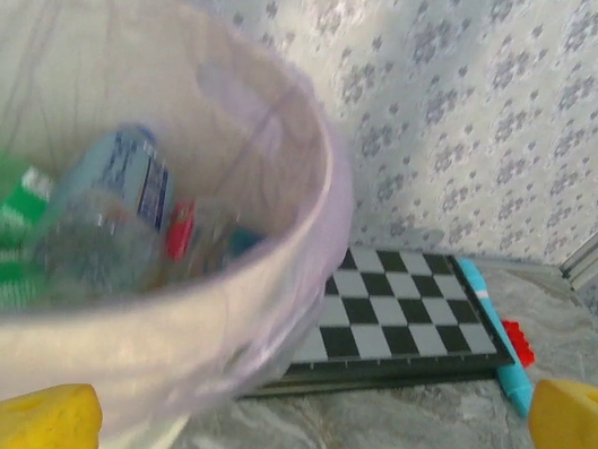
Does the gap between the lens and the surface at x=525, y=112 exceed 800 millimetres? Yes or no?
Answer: no
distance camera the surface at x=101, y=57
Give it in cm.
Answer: 31 centimetres
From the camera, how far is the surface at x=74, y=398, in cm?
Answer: 8 centimetres
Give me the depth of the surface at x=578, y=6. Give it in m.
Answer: 0.48 metres
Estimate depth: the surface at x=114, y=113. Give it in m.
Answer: 0.34 metres
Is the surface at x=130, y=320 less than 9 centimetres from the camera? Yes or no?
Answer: no
